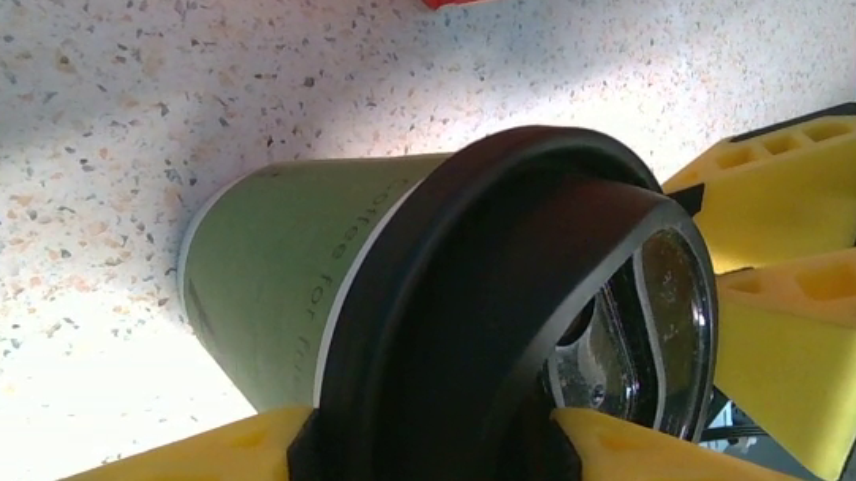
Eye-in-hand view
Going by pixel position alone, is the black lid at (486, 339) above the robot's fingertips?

Yes.

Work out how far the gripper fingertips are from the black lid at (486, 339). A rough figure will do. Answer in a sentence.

The distance separating the black lid at (486, 339) from the fingertips is 2 centimeters.

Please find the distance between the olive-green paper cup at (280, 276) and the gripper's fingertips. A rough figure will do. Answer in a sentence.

Right now, the olive-green paper cup at (280, 276) is 4 centimeters from the gripper tips.

